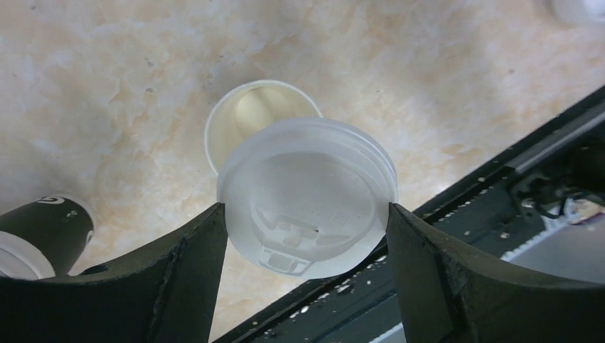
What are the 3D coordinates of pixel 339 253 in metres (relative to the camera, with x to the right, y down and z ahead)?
(0.016, 0.040, 0.152)

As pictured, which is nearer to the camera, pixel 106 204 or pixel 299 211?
pixel 299 211

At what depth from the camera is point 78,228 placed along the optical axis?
0.30m

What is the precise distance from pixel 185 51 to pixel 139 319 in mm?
282

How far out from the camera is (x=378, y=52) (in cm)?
32.1

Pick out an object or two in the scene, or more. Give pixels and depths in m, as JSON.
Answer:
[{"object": "dark cup", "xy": [49, 230], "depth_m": 0.264}]

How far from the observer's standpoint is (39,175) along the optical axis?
0.31 metres

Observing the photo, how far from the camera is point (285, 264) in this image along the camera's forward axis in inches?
6.04

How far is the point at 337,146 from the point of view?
12.6 centimetres

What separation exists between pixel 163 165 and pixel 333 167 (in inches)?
10.19

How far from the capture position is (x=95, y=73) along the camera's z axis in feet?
0.95

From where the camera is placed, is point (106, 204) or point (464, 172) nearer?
point (106, 204)

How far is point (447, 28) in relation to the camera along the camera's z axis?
12.71 inches

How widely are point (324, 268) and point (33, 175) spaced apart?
0.33 meters

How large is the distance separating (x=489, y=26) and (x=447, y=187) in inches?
7.38

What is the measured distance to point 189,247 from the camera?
97 mm

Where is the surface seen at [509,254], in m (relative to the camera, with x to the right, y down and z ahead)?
(0.288, 0.119, 0.436)
